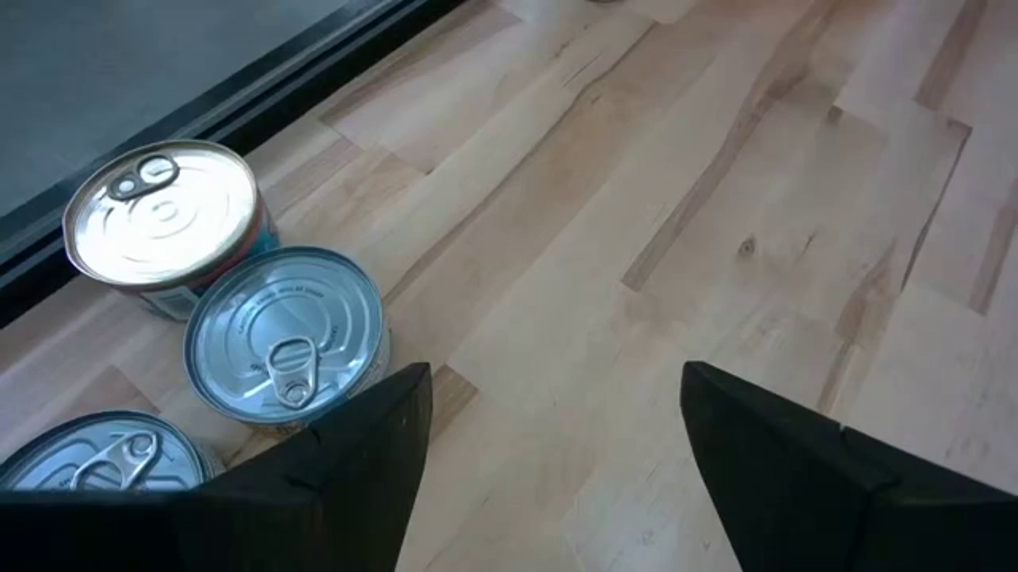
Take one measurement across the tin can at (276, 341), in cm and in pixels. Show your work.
Actual span ≈ 8.4 cm
Endpoints: (198, 390), (373, 283)
Span in the image = √((373 - 198)² + (390 - 283)²) = 205 px
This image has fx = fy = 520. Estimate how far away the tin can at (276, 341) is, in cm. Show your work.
Distance = focal length × actual span / span in the image = 520 × 8.4 / 205 = 21.3 cm
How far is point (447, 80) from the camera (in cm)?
35.6
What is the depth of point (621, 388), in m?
0.255
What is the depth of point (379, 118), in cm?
33.5
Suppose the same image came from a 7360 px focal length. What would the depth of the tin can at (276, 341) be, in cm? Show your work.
Distance = focal length × actual span / span in the image = 7360 × 8.4 / 205 = 301.6 cm
